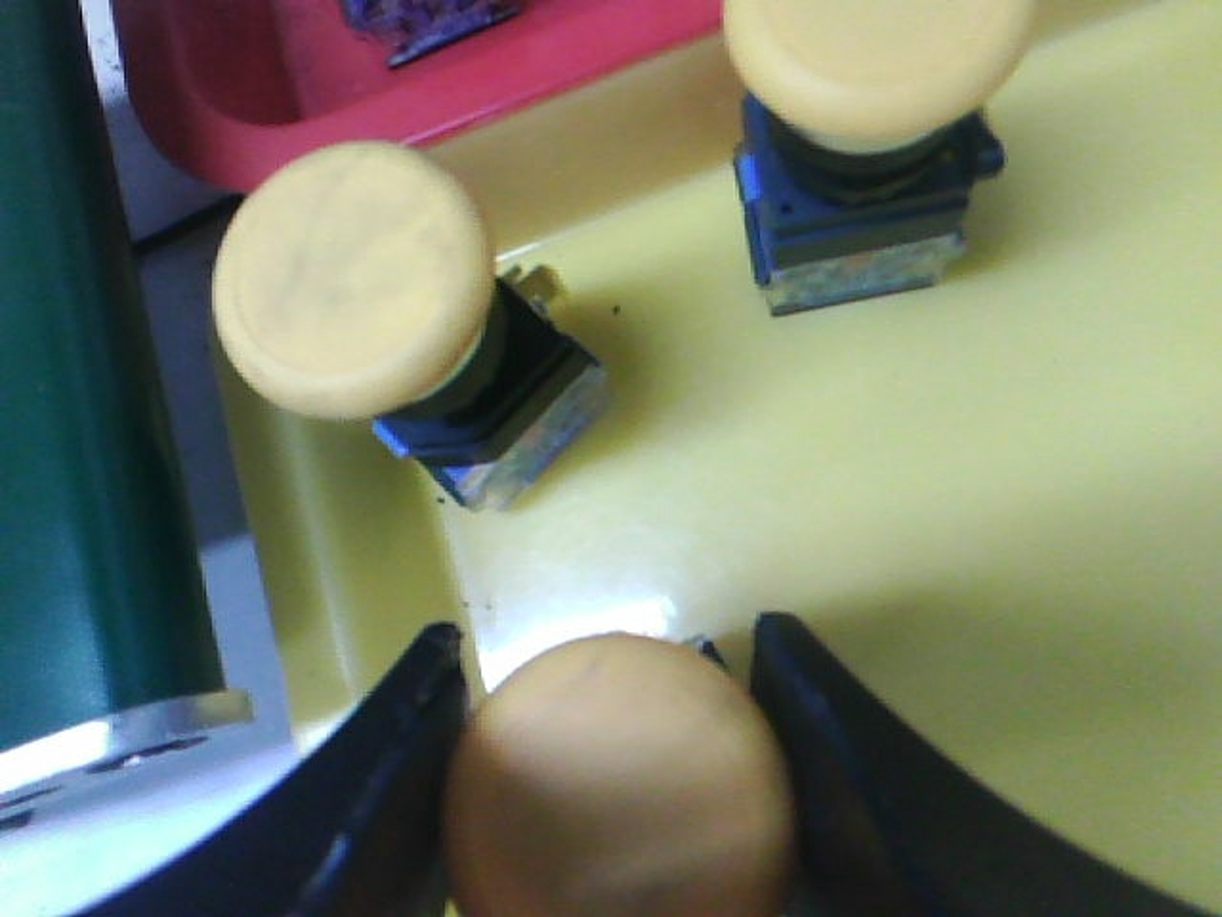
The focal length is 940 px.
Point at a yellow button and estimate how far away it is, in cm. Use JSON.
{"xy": [354, 266], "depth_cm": 11.9}
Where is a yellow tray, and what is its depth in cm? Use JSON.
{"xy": [965, 472], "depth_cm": 17.7}
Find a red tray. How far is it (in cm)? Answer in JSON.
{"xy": [239, 85], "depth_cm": 20.1}
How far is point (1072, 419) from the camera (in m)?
0.176
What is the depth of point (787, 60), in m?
0.117
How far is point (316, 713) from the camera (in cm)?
15.8
